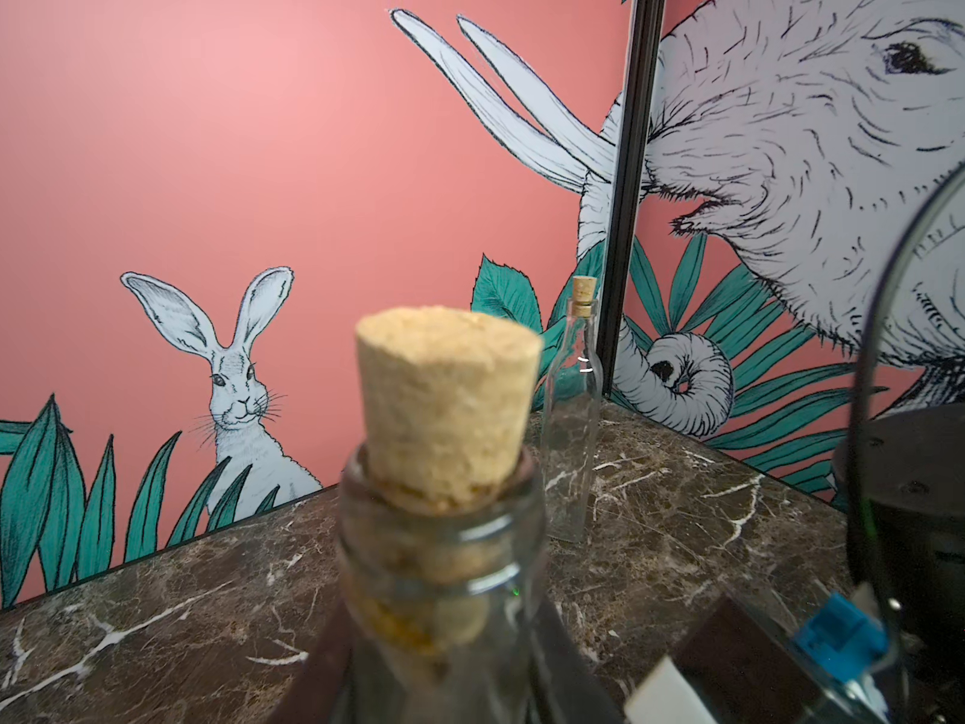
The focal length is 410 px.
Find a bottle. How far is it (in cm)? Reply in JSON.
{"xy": [570, 426], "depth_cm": 41.2}
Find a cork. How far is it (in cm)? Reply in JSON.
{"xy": [449, 365], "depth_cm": 5.3}
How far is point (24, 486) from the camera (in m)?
0.403
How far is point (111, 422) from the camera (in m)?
0.429
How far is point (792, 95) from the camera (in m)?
0.526
